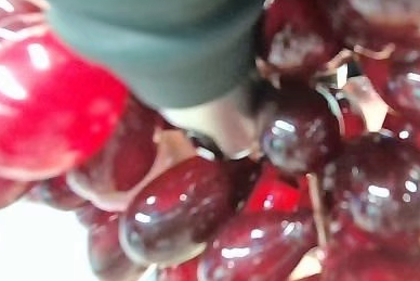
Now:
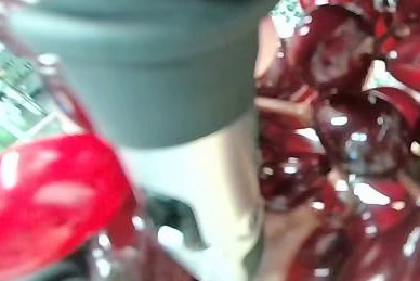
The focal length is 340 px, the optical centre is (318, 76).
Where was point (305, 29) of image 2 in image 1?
moved
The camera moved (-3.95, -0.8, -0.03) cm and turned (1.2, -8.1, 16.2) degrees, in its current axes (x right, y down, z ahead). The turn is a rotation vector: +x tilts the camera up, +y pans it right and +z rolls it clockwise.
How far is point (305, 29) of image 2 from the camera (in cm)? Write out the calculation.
In image 1: it moved, so can't triangulate
Depth ≈ 10.9 cm
